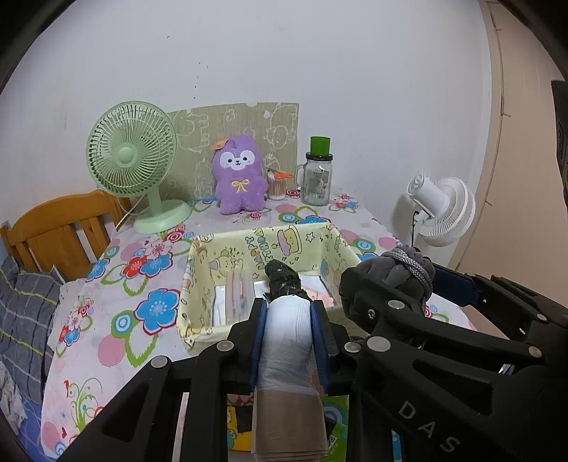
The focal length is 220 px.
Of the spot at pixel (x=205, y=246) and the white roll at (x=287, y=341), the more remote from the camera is the spot at pixel (x=205, y=246).
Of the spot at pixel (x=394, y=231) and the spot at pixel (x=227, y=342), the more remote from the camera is the spot at pixel (x=394, y=231).
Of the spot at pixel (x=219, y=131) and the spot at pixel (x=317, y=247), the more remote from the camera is the spot at pixel (x=219, y=131).
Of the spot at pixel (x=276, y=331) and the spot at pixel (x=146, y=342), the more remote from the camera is the spot at pixel (x=146, y=342).
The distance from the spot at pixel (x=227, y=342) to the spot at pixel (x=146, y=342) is 256 millimetres.
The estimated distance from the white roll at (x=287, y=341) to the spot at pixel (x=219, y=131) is 616 millimetres.
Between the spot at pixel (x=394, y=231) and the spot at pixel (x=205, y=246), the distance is 876 millimetres.
